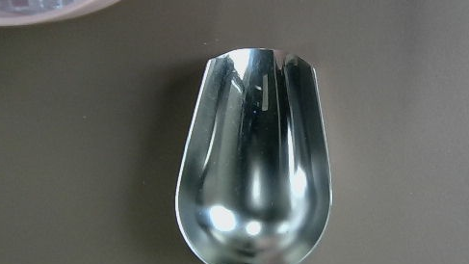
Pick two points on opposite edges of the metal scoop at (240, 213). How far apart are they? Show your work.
Physical span ~ 9.4 cm
Endpoints: (175, 199), (322, 232)
Span in the image = sqrt((322 - 175)**2 + (232 - 199)**2) = 151 px
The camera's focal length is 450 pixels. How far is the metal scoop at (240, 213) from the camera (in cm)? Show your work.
Depth = focal length * physical span / span in the image = 450 * 9.4 / 151 = 28.0 cm
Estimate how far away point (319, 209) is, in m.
0.283
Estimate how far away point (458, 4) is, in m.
0.300
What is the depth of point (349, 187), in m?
0.318
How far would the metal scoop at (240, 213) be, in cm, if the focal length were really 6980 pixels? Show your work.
Depth = focal length * physical span / span in the image = 6980 * 9.4 / 151 = 434.5 cm
